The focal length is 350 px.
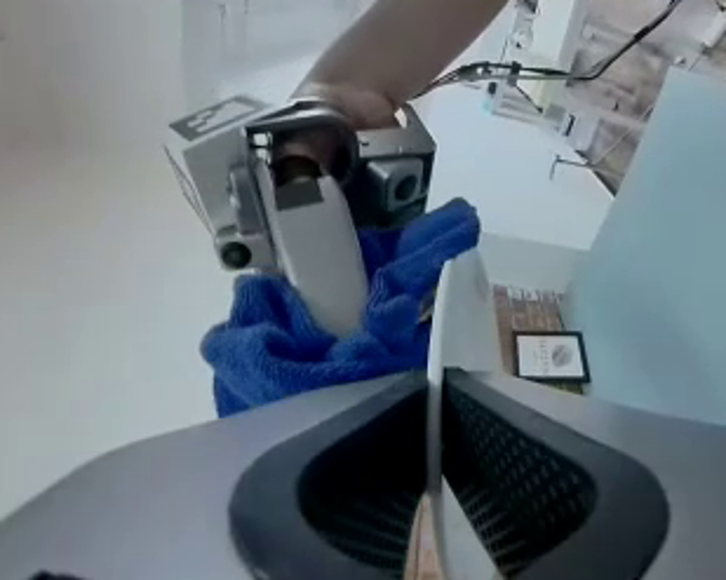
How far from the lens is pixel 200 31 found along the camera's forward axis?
96.6 cm

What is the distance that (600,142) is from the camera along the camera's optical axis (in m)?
1.935

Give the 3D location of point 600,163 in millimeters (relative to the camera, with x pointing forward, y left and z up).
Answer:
(1932, -1594, 799)

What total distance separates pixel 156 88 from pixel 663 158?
5.030ft

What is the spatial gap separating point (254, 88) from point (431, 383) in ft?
8.156

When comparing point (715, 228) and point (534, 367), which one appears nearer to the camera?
point (715, 228)

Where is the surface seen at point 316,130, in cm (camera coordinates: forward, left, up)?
(17.4, 2.7, 8.2)

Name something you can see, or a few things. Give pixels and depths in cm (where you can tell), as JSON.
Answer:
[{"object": "plate", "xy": [449, 341]}, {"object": "cloth", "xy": [311, 336], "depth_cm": 13.4}]

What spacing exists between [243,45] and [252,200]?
10.317ft

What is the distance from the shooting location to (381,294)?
5.61 inches

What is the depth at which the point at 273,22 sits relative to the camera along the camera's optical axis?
8.768ft

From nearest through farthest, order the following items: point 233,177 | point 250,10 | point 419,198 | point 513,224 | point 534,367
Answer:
point 233,177 → point 419,198 → point 534,367 → point 513,224 → point 250,10

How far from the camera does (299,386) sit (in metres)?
0.120

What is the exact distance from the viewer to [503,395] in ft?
0.311

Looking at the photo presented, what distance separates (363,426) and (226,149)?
0.151m

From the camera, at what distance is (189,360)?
710 millimetres

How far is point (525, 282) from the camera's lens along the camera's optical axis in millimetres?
1112

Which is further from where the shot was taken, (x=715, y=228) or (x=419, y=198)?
(x=715, y=228)
